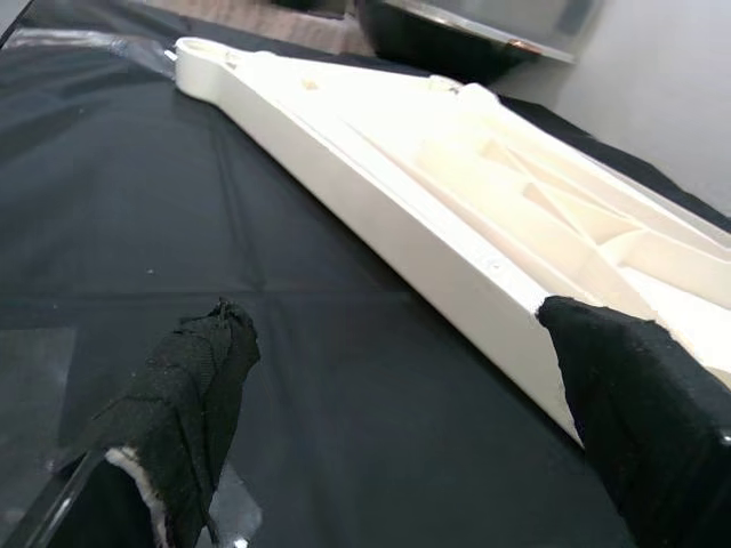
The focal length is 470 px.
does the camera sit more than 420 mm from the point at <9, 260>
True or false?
False
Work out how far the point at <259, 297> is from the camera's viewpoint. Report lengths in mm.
Approximately 210 mm
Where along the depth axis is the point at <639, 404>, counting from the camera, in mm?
Approximately 70 mm
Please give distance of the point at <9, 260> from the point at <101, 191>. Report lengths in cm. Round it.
Approximately 6 cm
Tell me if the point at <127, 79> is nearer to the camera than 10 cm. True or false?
False
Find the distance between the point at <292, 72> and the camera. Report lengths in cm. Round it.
Approximately 37 cm
